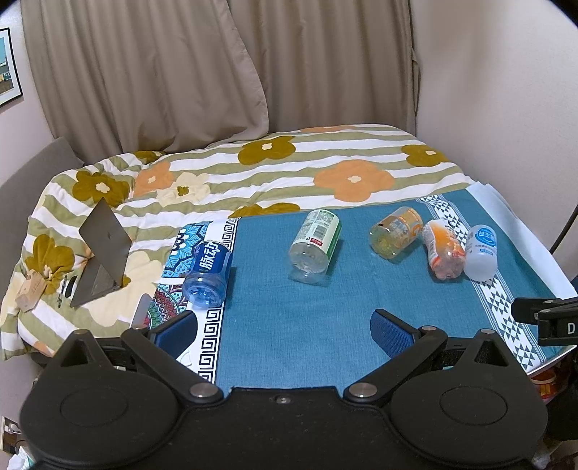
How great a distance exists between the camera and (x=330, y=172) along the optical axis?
3.136 feet

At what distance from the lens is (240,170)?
1075 mm

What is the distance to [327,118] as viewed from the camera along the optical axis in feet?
4.447

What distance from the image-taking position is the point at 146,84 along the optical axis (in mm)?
1125

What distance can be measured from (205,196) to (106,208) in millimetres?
388

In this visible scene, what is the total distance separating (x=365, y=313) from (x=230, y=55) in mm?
1256

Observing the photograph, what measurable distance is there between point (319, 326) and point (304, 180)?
700mm

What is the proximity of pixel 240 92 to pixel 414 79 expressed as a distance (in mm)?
902

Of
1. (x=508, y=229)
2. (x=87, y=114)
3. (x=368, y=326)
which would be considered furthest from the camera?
(x=87, y=114)

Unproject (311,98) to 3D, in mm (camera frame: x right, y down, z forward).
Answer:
(143, -817, 1277)

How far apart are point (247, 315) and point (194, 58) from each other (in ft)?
4.253

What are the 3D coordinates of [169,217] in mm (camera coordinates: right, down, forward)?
(-423, -124, 920)

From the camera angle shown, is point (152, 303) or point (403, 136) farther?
point (403, 136)

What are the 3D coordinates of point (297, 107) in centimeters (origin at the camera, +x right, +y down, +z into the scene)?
(6.7, -77.6, 131.1)

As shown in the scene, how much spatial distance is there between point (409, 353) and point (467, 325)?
318mm

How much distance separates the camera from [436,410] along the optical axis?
4.8 centimetres

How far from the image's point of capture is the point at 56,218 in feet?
2.788

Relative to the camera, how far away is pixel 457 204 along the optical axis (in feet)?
1.579

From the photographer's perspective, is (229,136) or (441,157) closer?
(441,157)

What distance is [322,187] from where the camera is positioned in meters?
0.906

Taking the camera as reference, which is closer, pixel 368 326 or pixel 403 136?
pixel 368 326

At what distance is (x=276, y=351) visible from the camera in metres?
0.326

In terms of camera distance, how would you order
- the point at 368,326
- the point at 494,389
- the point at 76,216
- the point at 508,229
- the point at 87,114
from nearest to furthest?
1. the point at 494,389
2. the point at 368,326
3. the point at 508,229
4. the point at 76,216
5. the point at 87,114
